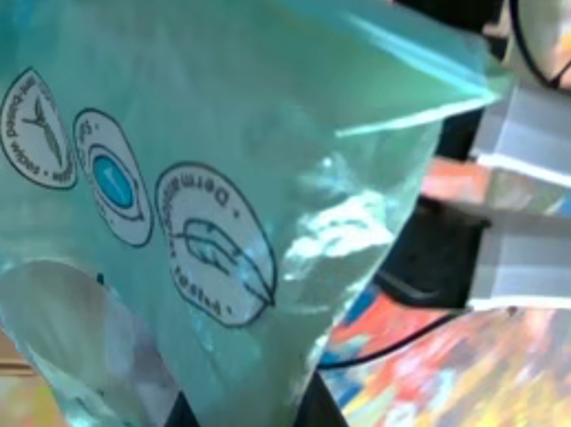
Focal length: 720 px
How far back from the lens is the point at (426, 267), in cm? 41.3 centimeters from the camera.
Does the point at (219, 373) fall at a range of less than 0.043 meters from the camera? no
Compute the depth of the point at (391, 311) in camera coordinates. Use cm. I'd estimate 116.6 centimeters.
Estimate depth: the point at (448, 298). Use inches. About 16.7 inches from the camera.
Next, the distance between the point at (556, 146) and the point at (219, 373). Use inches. My estimate is 15.4 inches.
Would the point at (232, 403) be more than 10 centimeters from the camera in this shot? no
